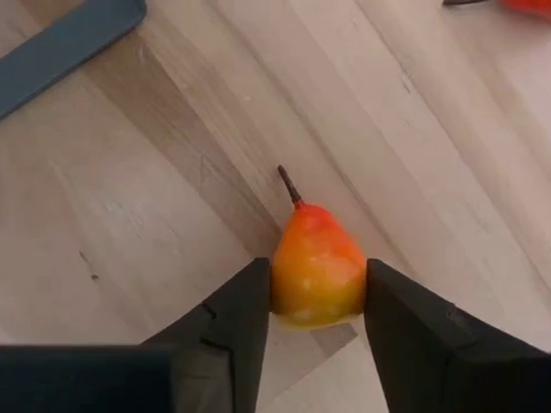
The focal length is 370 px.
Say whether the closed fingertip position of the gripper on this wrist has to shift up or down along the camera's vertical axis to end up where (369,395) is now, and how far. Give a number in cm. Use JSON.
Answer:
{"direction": "down", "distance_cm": 4.5}

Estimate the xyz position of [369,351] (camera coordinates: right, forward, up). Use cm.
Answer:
(3.2, 12.5, -4.9)

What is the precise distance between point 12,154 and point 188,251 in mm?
65

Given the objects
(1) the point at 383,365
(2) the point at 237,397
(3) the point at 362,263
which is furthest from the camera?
(3) the point at 362,263

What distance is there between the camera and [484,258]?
125 mm

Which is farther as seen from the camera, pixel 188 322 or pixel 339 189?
pixel 339 189

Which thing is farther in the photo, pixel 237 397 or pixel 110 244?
pixel 110 244

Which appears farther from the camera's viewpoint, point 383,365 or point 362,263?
point 362,263

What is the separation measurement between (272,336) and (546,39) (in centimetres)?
13.9

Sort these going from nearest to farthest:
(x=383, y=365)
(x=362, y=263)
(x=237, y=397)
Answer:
(x=237, y=397)
(x=383, y=365)
(x=362, y=263)

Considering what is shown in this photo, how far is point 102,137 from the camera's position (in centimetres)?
12.3

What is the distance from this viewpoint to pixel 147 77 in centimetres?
12.3

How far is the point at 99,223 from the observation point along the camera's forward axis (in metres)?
0.123

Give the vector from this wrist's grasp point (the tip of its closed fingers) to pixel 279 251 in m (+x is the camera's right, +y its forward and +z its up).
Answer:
(-0.013, 0.002, 0.006)

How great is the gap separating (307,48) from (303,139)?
0.030 metres

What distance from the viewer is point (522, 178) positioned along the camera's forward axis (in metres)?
0.125

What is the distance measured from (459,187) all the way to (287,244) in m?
0.064

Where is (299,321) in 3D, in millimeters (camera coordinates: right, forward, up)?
(7, 102, -32)

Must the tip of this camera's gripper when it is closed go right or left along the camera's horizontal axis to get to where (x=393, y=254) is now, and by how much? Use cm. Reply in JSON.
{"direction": "right", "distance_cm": 2.6}

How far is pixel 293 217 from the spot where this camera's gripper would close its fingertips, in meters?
0.020

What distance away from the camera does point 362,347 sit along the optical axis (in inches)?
4.92

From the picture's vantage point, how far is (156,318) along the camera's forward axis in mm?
124

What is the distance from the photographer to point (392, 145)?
0.124m

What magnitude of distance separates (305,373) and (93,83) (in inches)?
4.69

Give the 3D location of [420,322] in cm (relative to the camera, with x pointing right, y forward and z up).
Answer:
(2.7, 6.8, -2.2)

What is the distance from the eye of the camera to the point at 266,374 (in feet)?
0.409

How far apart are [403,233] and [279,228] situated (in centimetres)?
4.2
